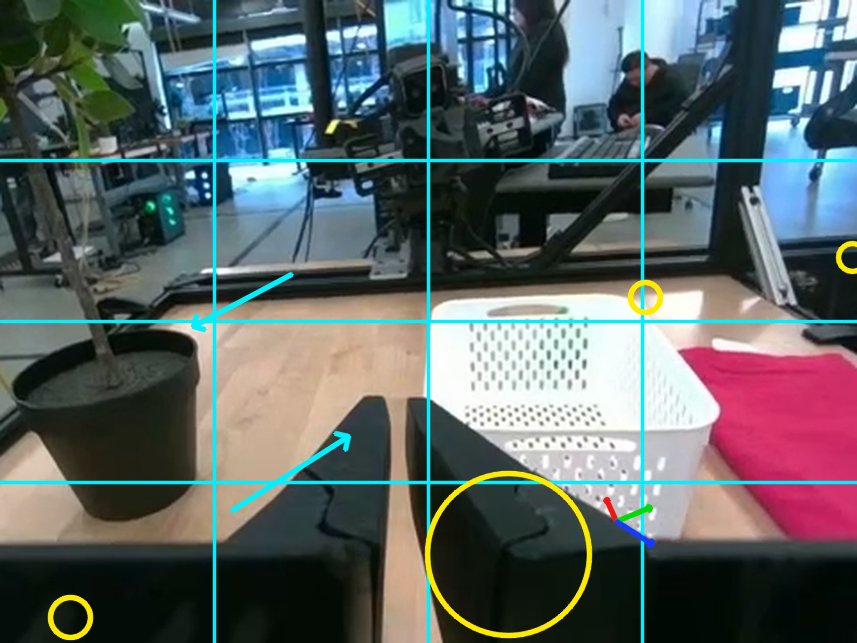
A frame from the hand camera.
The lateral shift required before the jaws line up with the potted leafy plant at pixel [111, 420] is 6.0 inches to the left.
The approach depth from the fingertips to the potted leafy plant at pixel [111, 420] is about 8.2 inches.
